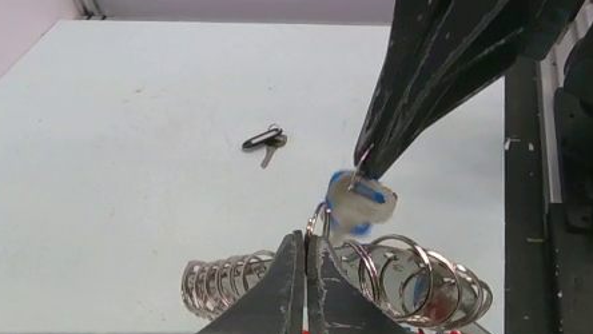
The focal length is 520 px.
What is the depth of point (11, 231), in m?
0.547
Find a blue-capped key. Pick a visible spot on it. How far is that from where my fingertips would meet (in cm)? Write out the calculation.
Where the fingertips would meet: pixel (305, 247), depth: about 14.9 cm
Blue-capped key: pixel (361, 201), depth: about 20.1 cm
Forward = object depth - fingertip depth = 20.1 - 14.9 = 5.2 cm
Right of the fingertips: about 2.1 cm
Down from the fingertips: about -1.2 cm
Total distance = sqrt(forward^2 + right^2 + down^2) = sqrt(5.2^2 + 2.1^2 + (-1.2)^2) = 5.7 cm
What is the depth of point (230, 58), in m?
0.726
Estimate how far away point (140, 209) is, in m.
0.548
